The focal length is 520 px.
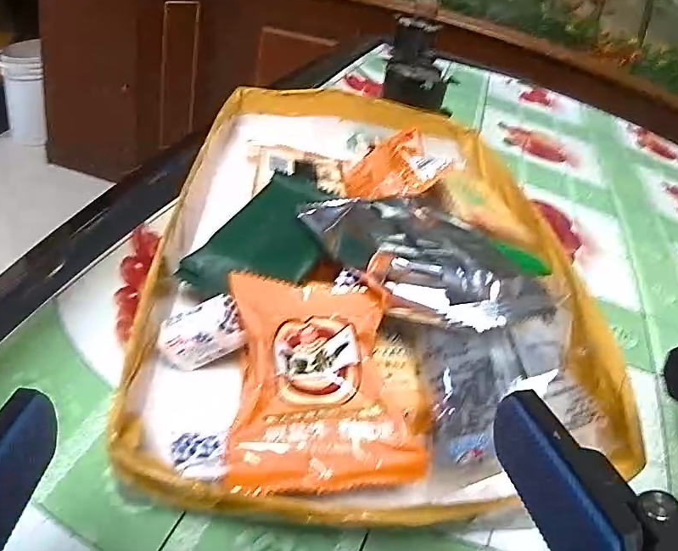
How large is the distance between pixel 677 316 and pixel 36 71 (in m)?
1.98

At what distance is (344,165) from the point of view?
33.2cm

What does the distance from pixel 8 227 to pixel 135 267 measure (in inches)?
57.08

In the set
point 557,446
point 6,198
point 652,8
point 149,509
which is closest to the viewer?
point 557,446

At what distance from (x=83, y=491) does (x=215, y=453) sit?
5.1 cm

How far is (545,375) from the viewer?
177 millimetres

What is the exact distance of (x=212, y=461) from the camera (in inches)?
6.27

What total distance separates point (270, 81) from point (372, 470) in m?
1.49

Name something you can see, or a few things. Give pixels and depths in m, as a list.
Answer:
- silver foil packet (415,254): 0.201 m
- dark green packet (264,238): 0.236 m
- orange packet (323,373): 0.185 m
- shallow yellow-rimmed tray (137,348): 0.168 m

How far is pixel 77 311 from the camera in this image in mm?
190

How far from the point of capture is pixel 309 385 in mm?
182

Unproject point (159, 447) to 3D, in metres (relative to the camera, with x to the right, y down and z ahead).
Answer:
(-0.063, 0.063, 0.173)

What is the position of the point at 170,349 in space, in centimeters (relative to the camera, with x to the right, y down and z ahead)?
(-6.5, 2.9, 19.5)

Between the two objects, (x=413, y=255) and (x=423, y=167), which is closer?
(x=413, y=255)

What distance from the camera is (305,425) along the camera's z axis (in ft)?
0.55

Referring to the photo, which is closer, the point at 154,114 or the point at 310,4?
the point at 310,4

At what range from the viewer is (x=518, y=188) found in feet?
1.04

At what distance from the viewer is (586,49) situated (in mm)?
1254
